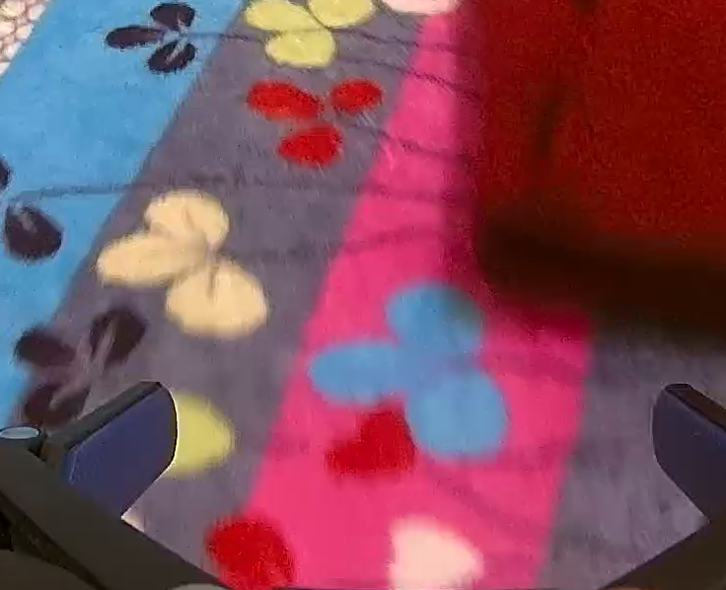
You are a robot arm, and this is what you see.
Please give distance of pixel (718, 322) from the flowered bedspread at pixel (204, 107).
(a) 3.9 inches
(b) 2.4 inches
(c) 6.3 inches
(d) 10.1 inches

(d)

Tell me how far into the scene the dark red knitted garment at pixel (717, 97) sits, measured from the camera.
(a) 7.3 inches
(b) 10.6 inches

(b)

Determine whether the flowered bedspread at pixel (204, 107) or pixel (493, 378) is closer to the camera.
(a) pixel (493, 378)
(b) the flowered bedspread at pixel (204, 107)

(a)

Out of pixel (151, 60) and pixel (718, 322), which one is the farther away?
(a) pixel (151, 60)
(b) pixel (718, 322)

(a)

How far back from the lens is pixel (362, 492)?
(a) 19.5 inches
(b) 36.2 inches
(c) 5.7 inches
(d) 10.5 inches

(d)

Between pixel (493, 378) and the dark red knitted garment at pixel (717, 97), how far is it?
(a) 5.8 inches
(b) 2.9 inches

(a)

